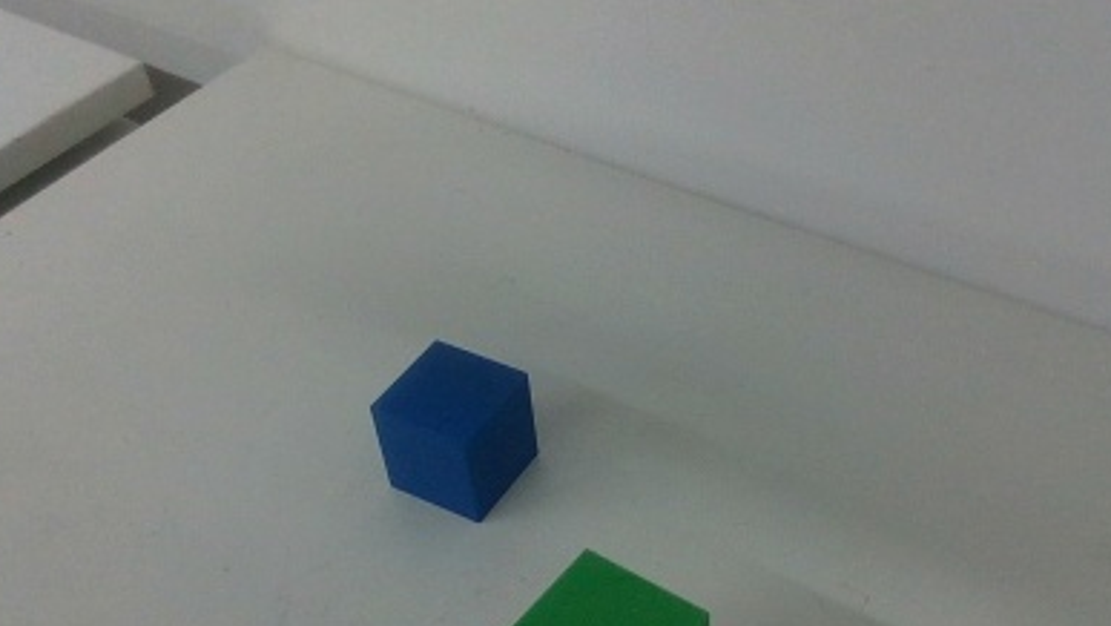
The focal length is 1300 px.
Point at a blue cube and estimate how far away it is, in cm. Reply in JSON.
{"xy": [455, 429], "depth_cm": 53.8}
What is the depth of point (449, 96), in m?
0.79
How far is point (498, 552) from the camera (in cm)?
56.1
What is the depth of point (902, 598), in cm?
53.7
